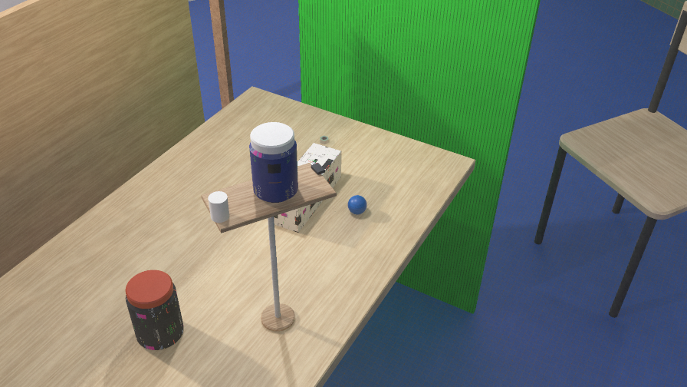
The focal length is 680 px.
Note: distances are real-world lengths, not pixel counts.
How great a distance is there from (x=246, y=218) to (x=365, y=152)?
0.65 m

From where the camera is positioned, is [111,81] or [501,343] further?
[501,343]

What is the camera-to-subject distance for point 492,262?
2.41m

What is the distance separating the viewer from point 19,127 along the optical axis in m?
1.42

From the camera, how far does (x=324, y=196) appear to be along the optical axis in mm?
1011

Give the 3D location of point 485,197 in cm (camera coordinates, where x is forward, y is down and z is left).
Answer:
(193.1, 1.2, -40.2)

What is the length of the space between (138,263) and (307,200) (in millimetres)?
461

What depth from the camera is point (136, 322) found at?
109.7 cm

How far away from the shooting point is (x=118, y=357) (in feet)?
3.70

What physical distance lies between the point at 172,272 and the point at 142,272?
165 millimetres

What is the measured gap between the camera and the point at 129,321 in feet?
3.89

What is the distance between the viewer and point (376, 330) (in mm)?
2171

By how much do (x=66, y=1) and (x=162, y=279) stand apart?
68.7 cm

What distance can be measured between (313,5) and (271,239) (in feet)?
3.23

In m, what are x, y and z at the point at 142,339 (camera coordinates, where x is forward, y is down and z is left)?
(1.120, 0.238, 0.329)

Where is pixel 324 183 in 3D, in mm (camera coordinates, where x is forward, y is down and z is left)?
(1032, -14, 28)

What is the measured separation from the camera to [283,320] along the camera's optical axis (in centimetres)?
118.2

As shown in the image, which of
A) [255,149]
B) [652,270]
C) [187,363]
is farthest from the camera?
[652,270]

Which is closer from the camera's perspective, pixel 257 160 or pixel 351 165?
pixel 257 160

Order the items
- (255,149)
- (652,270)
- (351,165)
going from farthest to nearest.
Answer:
1. (652,270)
2. (351,165)
3. (255,149)

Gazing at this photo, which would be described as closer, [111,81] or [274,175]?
[274,175]

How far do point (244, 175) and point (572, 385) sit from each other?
1.20 metres

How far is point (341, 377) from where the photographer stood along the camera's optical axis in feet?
6.67
